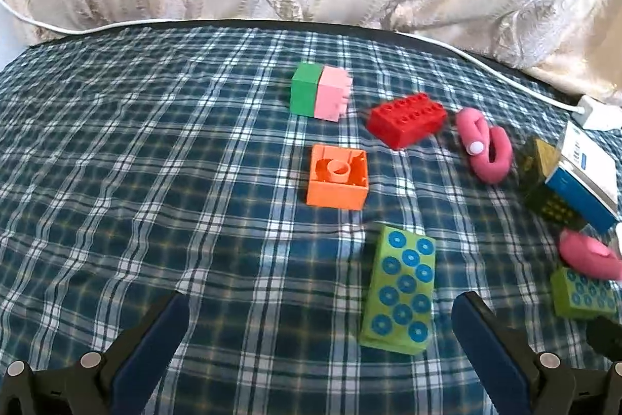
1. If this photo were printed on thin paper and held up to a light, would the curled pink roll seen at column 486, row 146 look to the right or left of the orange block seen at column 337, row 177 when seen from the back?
Left
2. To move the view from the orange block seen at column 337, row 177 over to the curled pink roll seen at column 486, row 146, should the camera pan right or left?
Right
